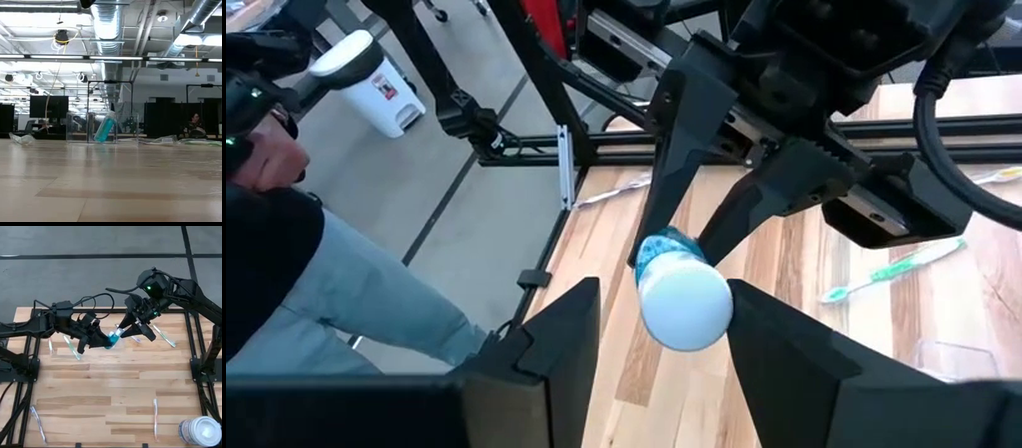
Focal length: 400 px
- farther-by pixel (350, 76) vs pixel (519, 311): 195.4 cm
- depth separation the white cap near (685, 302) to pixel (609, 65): 10.3 cm
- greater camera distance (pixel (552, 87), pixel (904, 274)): pixel (552, 87)
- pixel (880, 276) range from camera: 50.0 cm
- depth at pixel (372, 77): 275.3 cm
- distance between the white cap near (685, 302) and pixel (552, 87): 62.3 cm
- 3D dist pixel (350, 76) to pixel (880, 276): 313.9 cm
